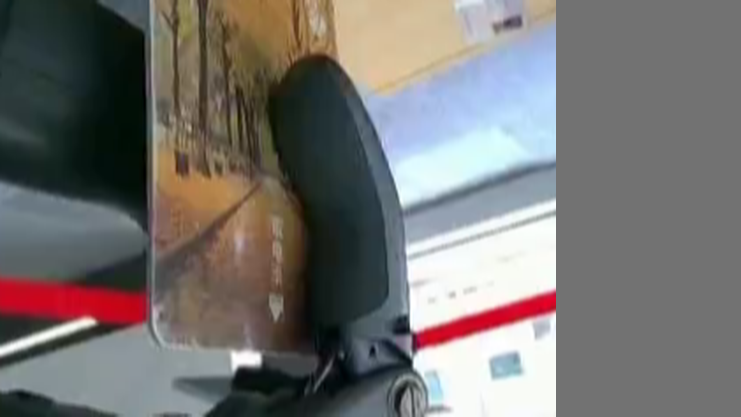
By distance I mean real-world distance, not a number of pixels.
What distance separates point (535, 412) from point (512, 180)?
They're about 1.08 meters apart.
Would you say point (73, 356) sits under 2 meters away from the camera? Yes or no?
No
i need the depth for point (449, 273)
Estimated at 3.86 meters.
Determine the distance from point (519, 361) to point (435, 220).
roughly 0.79 meters
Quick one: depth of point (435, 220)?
Its depth is about 3.69 meters.
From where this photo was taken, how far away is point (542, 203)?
3.42 meters, roughly.
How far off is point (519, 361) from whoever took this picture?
It's 3.38 meters away.
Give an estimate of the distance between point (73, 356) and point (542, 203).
Best guess: 2.39 meters.
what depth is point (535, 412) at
It's about 3.28 meters away.
